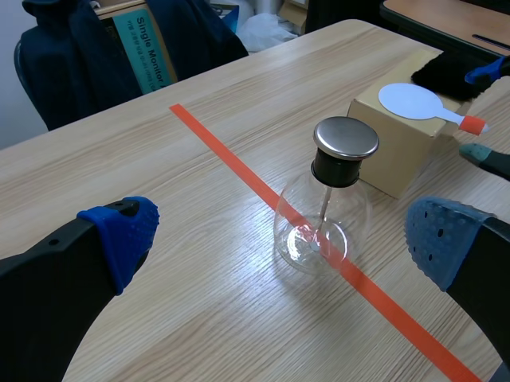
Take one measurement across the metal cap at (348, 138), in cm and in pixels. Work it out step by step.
Real span: about 4.8 cm
Edges: (314, 130), (377, 146)
Span in the image = sqrt((377 - 314)^2 + (146 - 130)^2) = 65 px
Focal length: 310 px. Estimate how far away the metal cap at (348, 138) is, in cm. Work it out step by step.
Depth = focal length * real span / span in the image = 310 * 4.8 / 65 = 22.9 cm
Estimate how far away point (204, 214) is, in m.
0.379
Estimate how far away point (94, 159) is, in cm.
44.6
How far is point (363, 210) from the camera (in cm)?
28.6
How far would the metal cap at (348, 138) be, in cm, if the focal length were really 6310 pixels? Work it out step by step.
Depth = focal length * real span / span in the image = 6310 * 4.8 / 65 = 466.0 cm
